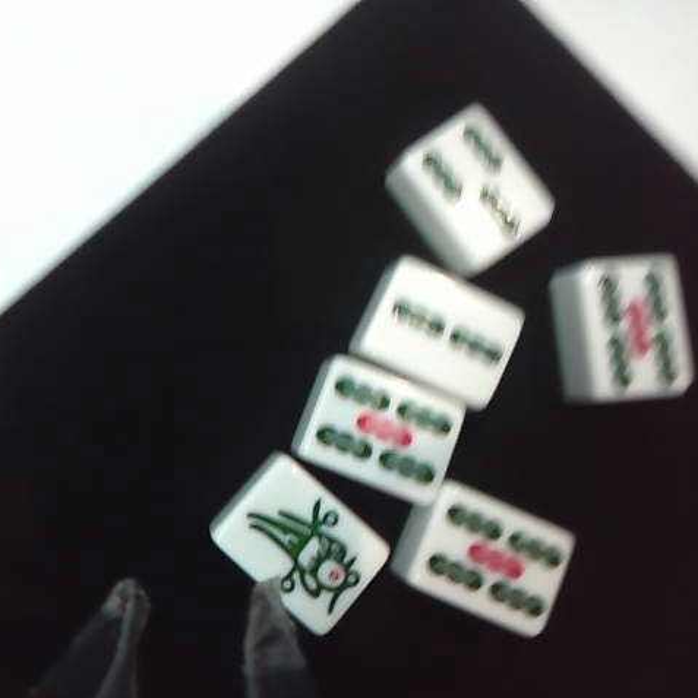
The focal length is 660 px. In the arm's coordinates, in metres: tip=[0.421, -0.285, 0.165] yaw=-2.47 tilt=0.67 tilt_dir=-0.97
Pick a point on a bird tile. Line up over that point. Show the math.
Bird tile: at (300, 543)
Spot straight below the gripper: (206, 530)
Error right in the image ≈ 0.029 m
Error up in the image ≈ -0.001 m
Image right, in the arm's axes = (cos(yaw), sin(yaw)) = (cos(-2.47), sin(-2.47)) = (-0.783, -0.622)
Image up, in the arm's axes = (-sin(yaw), cos(yaw)) = (0.622, -0.783)
Move = error right * image right + error up * image up = 0.029 * (-0.783, -0.622) + (-0.001) * (0.622, -0.783) = (-0.023, -0.017) m
Target = tip + move = (0.421, -0.285) + (-0.023, -0.017) = (0.398, -0.302) m
Length of the move = sqrt((-0.023)^2 + (-0.017)^2) = 0.029 m
Already lined up (within 0.02 m)? 0.029 >= 0.02, so no
